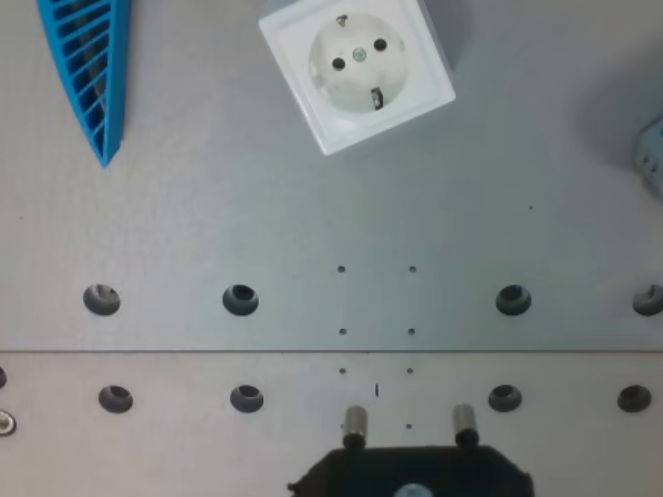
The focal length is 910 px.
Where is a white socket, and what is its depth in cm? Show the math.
Position in the image: (353, 41)
Opposite edges: (286, 80), (428, 18)
Size in the image = √((428 - 286)² + (80 - 18)²) = 155 px
True size ≈ 6.1 cm
Distance from the camera = focal length · true size / size in the image = 910 · 6.1 / 155 = 35.8 cm
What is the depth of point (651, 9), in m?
0.411
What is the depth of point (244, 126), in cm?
42.9
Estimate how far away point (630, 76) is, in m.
0.424
